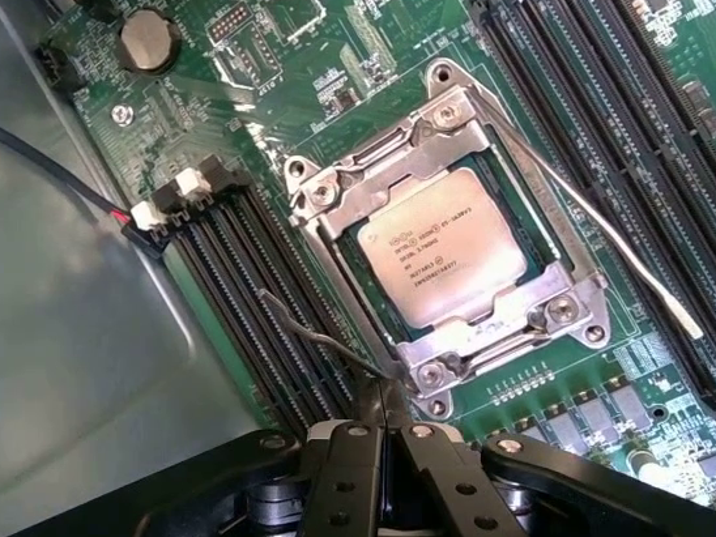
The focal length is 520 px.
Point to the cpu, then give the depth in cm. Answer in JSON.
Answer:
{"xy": [442, 246], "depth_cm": 16.1}

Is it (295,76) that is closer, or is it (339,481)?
(339,481)

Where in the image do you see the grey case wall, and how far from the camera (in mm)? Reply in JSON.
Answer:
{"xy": [26, 332], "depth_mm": 127}

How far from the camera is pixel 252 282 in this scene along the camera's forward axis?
183 millimetres

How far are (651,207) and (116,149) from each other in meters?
0.18

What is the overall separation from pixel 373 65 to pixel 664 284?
11.1 cm

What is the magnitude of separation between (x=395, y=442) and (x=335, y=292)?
0.07 metres

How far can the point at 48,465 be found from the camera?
116 millimetres

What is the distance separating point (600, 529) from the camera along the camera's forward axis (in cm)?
8.7

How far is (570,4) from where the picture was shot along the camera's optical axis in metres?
0.15

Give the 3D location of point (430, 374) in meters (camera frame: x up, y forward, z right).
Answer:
(-0.035, 0.170, 0.024)

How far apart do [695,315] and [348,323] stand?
10.5cm

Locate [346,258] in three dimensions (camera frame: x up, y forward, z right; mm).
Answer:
(4, 173, -4)

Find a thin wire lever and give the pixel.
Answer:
[325, 339]

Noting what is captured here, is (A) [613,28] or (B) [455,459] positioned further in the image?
(A) [613,28]

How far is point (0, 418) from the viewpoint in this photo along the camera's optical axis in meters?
0.11

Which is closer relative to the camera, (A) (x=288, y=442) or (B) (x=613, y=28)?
(A) (x=288, y=442)

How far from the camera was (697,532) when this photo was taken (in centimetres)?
7.6

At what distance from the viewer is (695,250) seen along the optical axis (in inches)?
6.01

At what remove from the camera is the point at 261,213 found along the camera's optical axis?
175mm
